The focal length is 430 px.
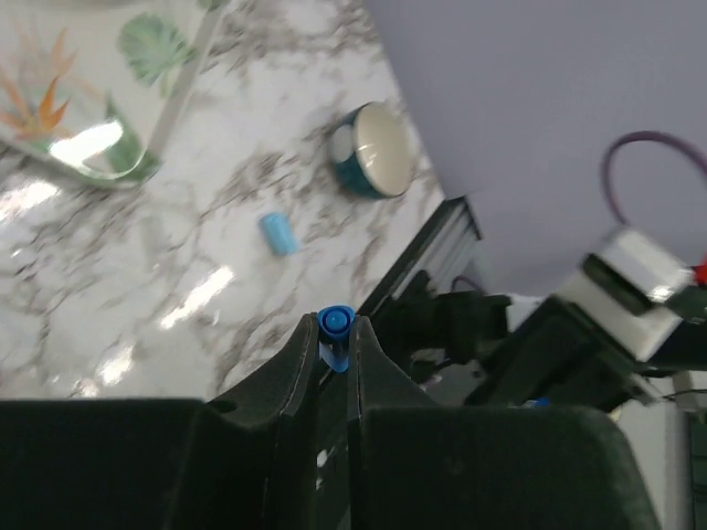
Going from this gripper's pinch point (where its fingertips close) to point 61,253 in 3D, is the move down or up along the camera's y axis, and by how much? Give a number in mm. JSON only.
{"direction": "up", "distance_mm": 31}

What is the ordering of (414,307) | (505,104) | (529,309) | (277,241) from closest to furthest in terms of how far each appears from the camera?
(277,241)
(529,309)
(414,307)
(505,104)

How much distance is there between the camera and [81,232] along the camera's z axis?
0.313 meters

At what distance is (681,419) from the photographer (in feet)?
7.756

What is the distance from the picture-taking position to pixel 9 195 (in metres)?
0.282

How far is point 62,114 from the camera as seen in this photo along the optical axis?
30.8cm

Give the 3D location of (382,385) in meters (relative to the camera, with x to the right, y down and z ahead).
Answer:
(0.005, 0.023, 0.085)

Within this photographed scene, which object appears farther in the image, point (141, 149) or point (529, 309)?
point (529, 309)

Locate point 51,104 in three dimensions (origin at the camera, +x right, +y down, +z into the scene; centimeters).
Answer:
(-21.6, -11.8, 30.3)

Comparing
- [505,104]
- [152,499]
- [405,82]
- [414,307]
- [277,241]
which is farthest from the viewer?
[405,82]

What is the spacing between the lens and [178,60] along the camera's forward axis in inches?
15.09

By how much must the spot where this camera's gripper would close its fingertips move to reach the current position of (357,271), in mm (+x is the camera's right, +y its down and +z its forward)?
(7, -18, 400)

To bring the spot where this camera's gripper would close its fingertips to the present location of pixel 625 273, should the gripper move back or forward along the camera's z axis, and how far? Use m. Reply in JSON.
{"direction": "forward", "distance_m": 0.062}

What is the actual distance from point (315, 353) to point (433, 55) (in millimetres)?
678

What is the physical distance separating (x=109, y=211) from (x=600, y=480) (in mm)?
368

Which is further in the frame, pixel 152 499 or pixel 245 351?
pixel 245 351

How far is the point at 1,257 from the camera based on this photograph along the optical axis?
0.904 feet

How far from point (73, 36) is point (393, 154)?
1.140 feet

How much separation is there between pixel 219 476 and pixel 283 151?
467 millimetres

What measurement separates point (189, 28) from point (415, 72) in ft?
1.322

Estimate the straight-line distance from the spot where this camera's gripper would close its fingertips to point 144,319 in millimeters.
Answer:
251

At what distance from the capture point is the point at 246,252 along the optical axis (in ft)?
1.387

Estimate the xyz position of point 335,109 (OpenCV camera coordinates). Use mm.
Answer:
(-27, -205, 552)

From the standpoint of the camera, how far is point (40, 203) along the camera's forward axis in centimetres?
29.5

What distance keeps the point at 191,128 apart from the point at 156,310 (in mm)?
168

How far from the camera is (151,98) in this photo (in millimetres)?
361
